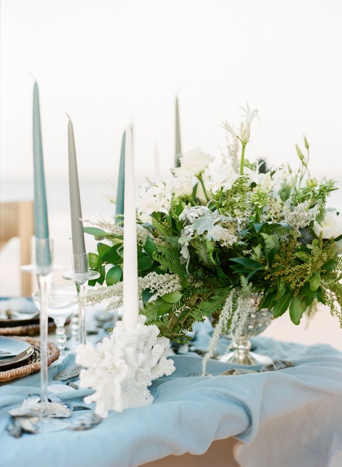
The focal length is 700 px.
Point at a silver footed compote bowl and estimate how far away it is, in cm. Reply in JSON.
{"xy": [246, 333], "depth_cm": 129.2}
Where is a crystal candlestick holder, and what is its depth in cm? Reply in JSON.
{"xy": [43, 300], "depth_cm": 95.3}
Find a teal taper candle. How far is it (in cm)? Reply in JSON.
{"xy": [39, 184], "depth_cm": 98.6}
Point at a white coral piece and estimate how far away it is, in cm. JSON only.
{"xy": [123, 366], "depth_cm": 95.7}
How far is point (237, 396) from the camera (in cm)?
105.2
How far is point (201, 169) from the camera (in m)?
1.209
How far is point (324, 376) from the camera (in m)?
1.180
